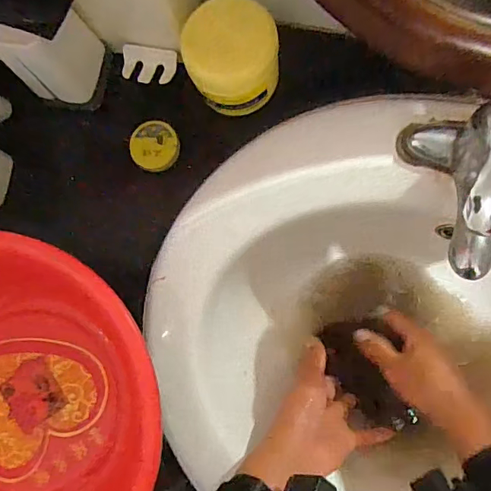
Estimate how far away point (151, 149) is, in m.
0.461
